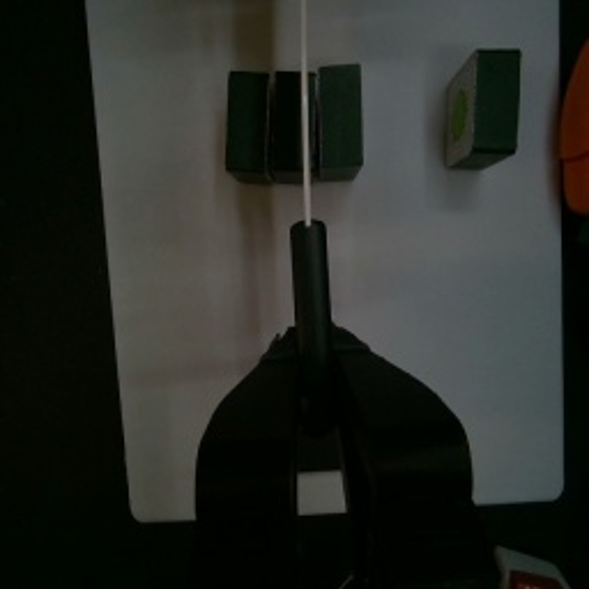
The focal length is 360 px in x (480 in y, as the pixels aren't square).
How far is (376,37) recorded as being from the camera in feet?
0.672

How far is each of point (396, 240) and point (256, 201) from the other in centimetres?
8.3

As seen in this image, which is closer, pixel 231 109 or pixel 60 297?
pixel 231 109

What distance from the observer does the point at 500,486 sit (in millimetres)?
212

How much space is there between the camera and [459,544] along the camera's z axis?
0.216 feet

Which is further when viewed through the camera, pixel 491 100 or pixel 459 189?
pixel 459 189

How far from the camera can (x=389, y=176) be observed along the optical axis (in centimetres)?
20.8

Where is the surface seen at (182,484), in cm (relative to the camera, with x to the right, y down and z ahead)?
(-6.9, 8.8, 21.9)

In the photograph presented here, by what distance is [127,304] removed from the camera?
21.7cm

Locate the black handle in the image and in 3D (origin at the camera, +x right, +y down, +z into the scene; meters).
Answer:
(311, 272), at (0.005, -0.005, 0.109)

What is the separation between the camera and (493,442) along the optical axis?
8.33 inches

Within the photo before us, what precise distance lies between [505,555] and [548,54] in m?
0.219

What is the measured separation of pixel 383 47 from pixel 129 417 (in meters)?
0.222

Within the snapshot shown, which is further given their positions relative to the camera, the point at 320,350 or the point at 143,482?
the point at 143,482

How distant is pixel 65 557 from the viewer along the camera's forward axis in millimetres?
226

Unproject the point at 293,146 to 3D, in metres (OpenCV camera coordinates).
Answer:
(-0.001, -0.053, 0.173)

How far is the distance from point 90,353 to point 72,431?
0.039 metres

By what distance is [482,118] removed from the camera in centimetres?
16.6
